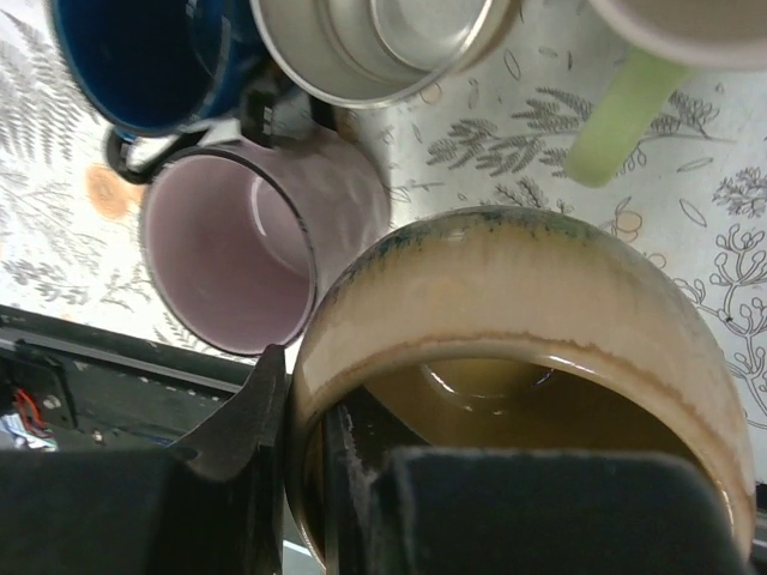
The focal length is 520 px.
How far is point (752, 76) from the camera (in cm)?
17.8
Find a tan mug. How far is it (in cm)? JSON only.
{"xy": [511, 328], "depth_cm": 8.6}
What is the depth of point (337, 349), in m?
0.10
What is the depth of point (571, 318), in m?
0.09
